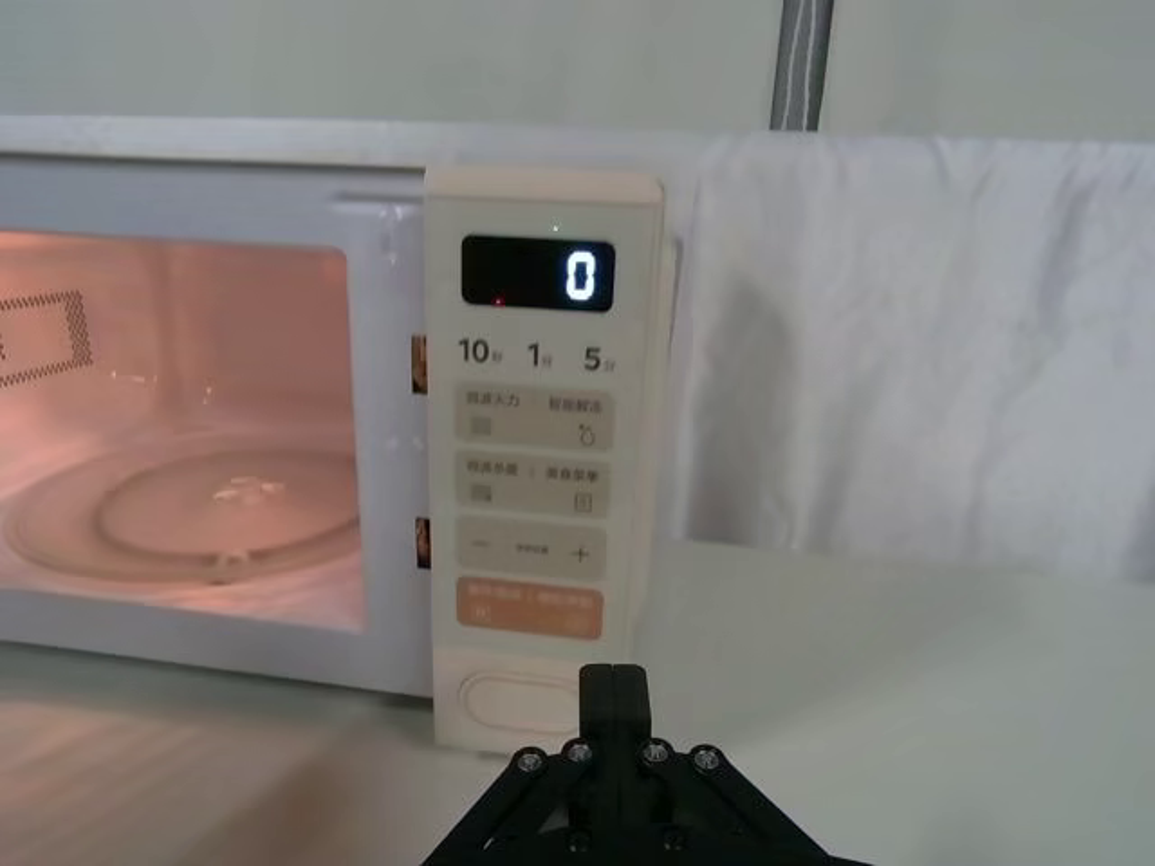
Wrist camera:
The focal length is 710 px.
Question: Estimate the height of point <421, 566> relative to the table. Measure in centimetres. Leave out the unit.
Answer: 9.8

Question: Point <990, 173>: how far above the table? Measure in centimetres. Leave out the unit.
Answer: 27.0

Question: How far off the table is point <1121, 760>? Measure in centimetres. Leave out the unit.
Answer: 0.0

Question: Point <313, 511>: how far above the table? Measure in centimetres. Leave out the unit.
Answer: 4.6

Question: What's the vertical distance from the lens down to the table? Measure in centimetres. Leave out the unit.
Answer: 24.3

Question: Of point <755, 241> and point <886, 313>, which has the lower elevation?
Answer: point <886, 313>

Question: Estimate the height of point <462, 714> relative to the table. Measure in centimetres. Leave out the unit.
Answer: 3.2

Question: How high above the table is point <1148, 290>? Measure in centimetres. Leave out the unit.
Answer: 19.7

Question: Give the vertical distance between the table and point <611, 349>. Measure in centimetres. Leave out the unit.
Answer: 19.1

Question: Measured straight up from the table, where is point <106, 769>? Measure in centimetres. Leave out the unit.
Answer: 0.0

